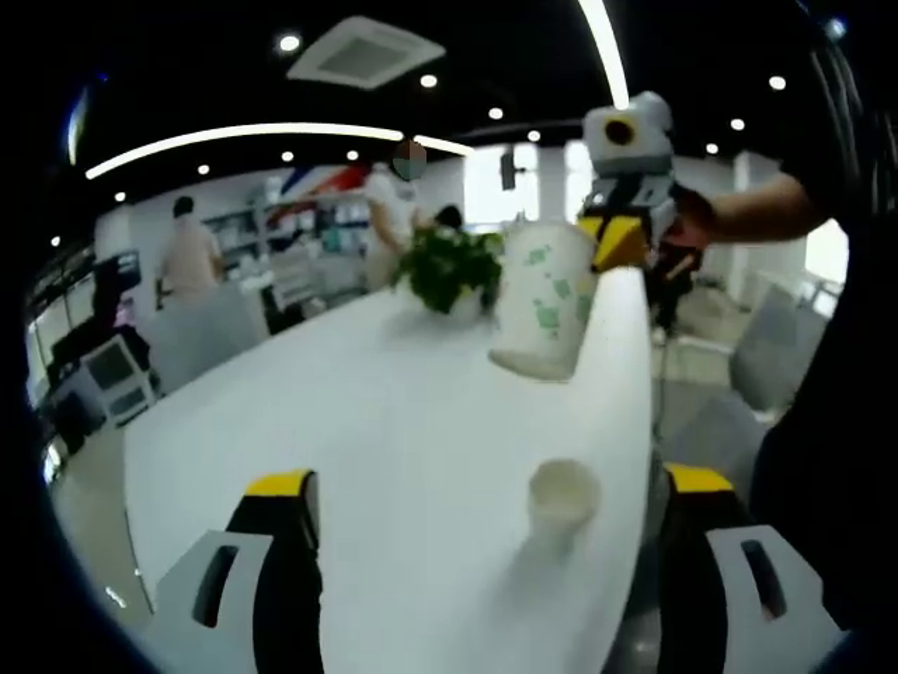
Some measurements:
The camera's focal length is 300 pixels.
### how wide the green-patterned paper cup seen at column 543, row 301 is? Answer in a sentence.
The width across the green-patterned paper cup seen at column 543, row 301 works out to 2.1 inches.

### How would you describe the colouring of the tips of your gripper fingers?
The fingers are black with yellow at their tips.

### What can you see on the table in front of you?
I can see a small plain cup, a larger pale container with green markings, and a leafy green plant.

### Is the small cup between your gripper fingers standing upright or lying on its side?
Standing upright

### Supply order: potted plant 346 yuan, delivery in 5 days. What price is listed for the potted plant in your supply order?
346 yuan

